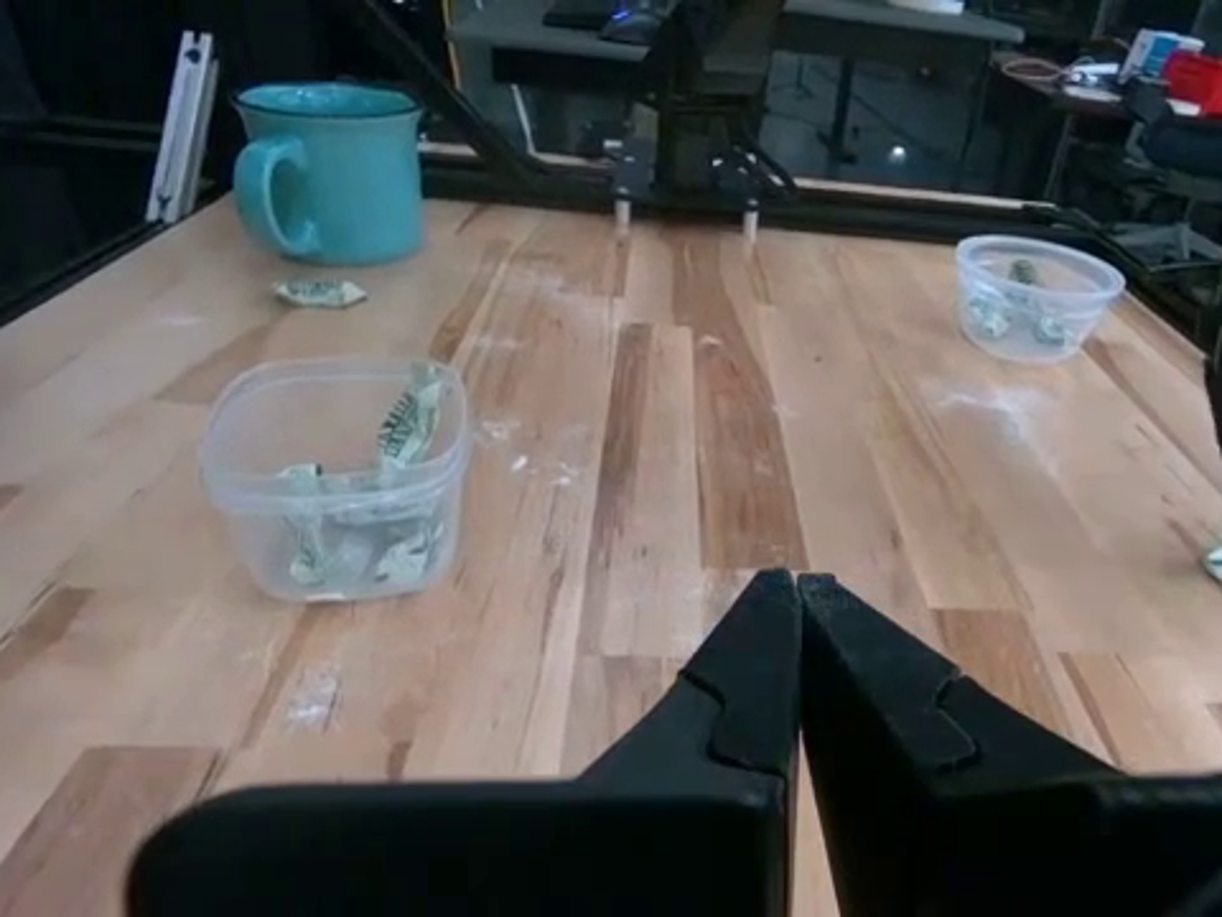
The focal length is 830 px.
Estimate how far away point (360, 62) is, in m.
0.678
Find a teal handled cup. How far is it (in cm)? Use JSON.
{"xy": [324, 182], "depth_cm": 50.5}
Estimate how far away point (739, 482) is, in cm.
38.1
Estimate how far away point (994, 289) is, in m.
0.515
